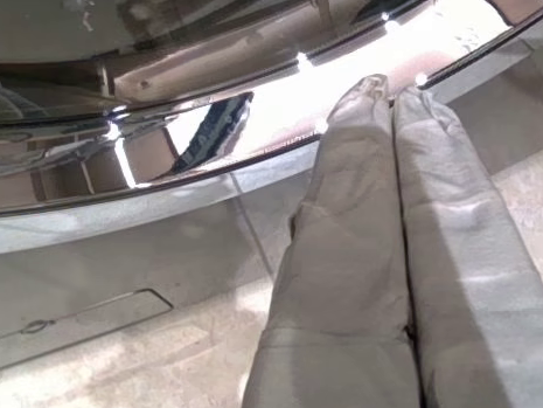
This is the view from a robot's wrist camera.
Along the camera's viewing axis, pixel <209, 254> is 52.0 cm out.
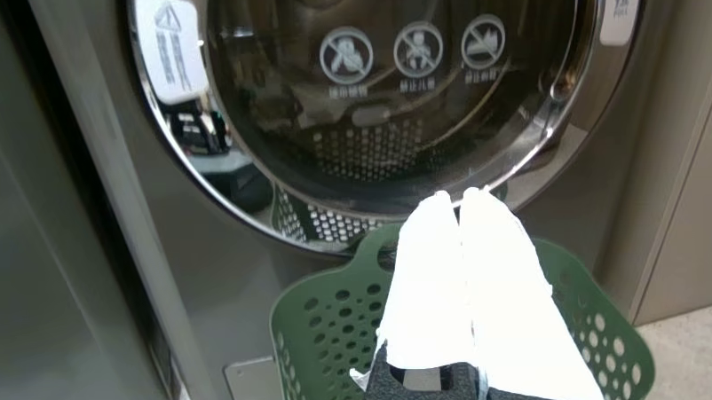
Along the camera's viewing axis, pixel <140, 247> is 66.9 cm out.
